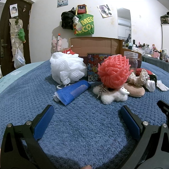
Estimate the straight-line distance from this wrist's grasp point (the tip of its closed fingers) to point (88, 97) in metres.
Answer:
0.01

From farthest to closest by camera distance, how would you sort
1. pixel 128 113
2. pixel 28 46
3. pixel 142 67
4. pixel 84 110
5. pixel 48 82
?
pixel 28 46 > pixel 142 67 > pixel 48 82 > pixel 84 110 > pixel 128 113

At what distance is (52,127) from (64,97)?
0.05m

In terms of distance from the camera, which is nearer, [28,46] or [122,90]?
[122,90]

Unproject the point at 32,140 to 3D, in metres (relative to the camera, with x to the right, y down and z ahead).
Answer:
(-0.042, 0.045, 0.042)

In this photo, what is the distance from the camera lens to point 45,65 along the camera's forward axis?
35.2 cm

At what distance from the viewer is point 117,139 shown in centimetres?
6.5

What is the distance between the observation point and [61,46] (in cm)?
127.2

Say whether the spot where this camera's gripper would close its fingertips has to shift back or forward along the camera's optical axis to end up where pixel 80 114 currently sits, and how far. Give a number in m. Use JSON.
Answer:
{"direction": "back", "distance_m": 0.028}

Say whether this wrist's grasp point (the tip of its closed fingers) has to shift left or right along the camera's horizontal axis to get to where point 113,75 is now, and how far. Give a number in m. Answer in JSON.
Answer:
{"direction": "right", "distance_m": 0.039}

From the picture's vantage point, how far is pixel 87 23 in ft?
3.13

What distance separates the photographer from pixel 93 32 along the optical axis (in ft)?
3.59

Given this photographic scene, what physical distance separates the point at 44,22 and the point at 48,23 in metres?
0.12

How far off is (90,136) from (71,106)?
5.7cm

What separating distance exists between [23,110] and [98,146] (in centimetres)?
12.2

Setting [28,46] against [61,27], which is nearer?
[61,27]

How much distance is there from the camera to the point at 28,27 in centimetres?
100.4

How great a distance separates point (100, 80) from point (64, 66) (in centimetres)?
9.3

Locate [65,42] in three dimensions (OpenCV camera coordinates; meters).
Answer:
(-0.341, -0.731, 1.246)

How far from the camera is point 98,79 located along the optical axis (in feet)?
0.63

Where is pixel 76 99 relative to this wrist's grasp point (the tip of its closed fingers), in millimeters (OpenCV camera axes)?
(-16, -7, 2)

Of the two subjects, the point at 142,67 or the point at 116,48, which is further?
the point at 116,48

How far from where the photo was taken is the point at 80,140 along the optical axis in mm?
69

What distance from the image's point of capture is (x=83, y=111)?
0.11m

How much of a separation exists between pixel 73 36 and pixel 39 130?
4.705 ft

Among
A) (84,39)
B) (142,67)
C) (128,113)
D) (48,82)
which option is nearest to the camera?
(128,113)

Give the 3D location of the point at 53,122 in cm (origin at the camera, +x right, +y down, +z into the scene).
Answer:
(-3.9, 4.9, 8.9)
